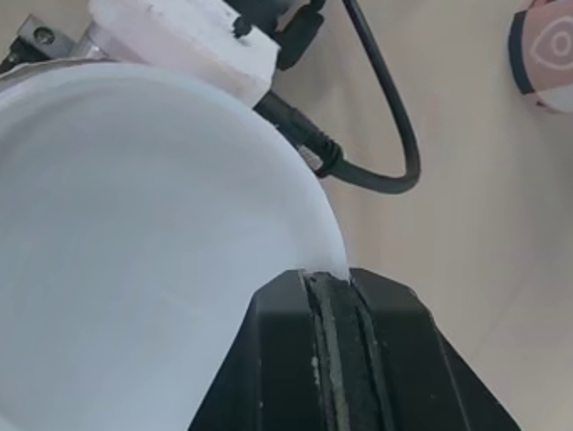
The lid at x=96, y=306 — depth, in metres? About 0.102 m.
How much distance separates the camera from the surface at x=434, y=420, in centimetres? About 6.3 cm.
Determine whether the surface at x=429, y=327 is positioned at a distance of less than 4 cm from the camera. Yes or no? No.
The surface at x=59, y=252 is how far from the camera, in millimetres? About 98 mm.
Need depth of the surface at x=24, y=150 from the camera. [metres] About 0.090 m.
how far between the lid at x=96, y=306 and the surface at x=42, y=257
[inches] About 0.4 in.
